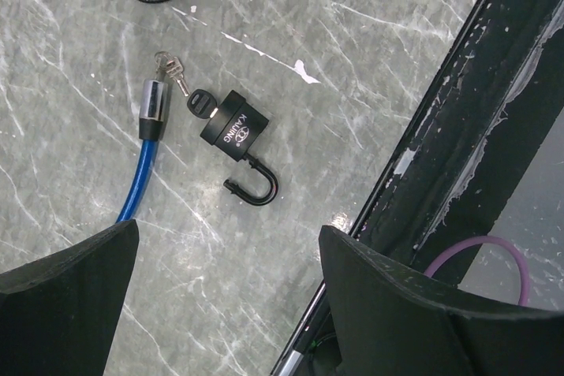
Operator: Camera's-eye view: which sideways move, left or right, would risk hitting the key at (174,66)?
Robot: Left.
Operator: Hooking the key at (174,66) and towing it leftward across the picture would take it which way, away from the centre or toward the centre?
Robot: Away from the centre.
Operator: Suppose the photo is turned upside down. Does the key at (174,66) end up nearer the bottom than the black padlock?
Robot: Yes.
